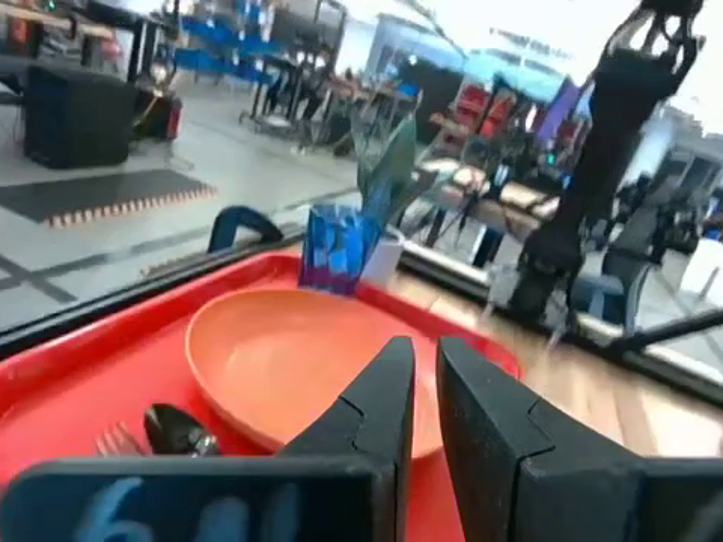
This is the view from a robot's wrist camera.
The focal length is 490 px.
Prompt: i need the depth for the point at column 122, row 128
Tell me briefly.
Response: The point at column 122, row 128 sits about 12.0 feet away.

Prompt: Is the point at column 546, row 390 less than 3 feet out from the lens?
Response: Yes

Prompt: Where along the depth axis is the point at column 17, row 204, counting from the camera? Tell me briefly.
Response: Its depth is about 8.9 feet.

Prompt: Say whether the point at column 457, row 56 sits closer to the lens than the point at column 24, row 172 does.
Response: No

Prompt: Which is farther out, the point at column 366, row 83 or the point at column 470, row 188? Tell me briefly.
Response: The point at column 366, row 83, it's more distant.

